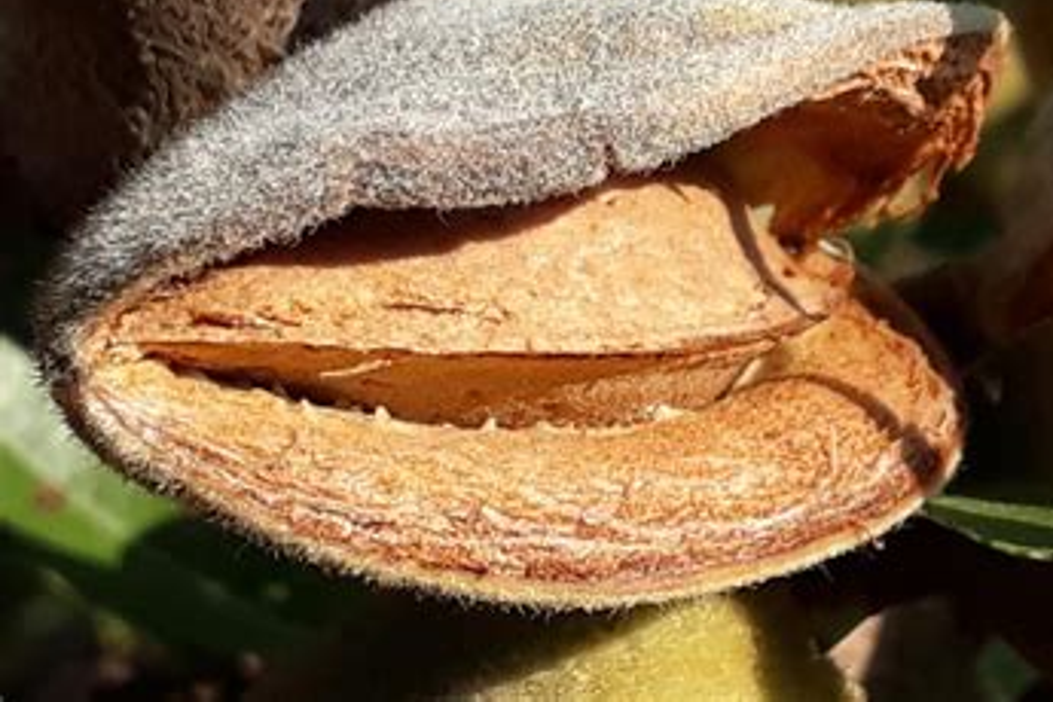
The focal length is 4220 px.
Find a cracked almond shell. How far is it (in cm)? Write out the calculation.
Position in the image: (535, 288)
Edge pixels: (50, 361), (966, 151)
Size in the image = √((966 - 50)² + (361 - 151)²) = 940 px
True size ≈ 3.6 cm
Distance = focal length × true size / size in the image = 4220 × 3.6 / 940 = 16.2 cm
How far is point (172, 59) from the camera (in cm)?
18.5
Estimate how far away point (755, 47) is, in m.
0.162
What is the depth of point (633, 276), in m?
0.166
